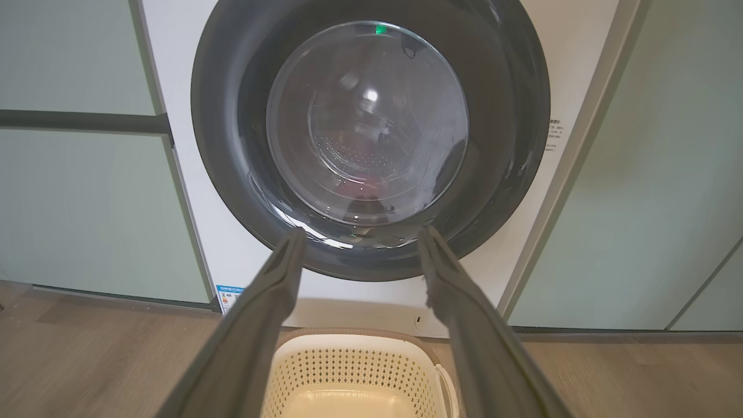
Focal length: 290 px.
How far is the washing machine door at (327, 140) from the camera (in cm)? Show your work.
Real span ≈ 47.8 cm
Endpoints: (197, 140), (545, 140)
Span in the image = 545 - 197 = 348 px
Depth = focal length * real span / span in the image = 290 * 47.8 / 348 = 39.8 cm
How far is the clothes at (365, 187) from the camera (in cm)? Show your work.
Real span ≈ 8.6 cm
Endpoints: (337, 186), (386, 188)
Span in the image = sqrt((386 - 337)^2 + (188 - 186)^2) = 49 px
Depth = focal length * real span / span in the image = 290 * 8.6 / 49 = 50.9 cm
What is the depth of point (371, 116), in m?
0.429
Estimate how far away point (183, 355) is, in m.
0.640
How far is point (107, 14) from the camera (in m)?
0.352
